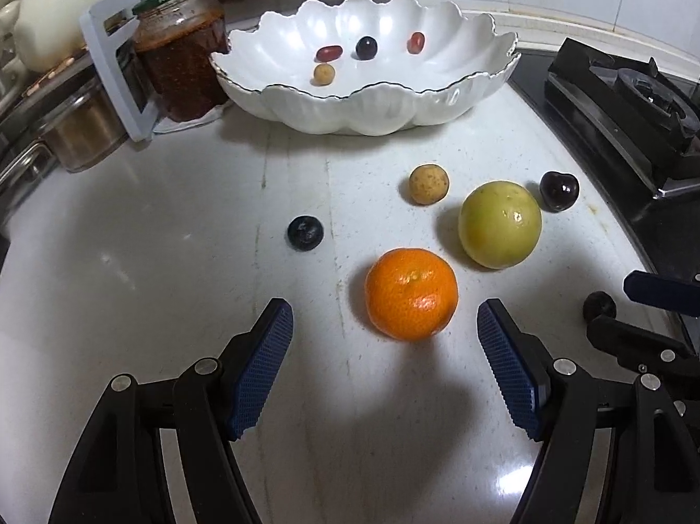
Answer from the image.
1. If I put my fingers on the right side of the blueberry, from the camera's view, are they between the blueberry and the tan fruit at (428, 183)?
Yes
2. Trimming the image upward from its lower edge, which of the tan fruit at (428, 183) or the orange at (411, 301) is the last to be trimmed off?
The tan fruit
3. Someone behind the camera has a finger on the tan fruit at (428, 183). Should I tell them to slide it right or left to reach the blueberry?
Left
